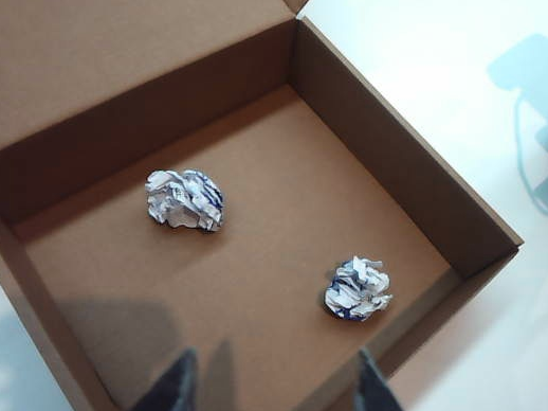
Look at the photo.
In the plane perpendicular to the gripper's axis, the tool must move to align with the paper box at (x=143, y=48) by 9.2 centimetres to the left and 1.3 centimetres up.
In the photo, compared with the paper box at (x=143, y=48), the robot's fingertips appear lower.
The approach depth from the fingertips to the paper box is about 20.1 centimetres.
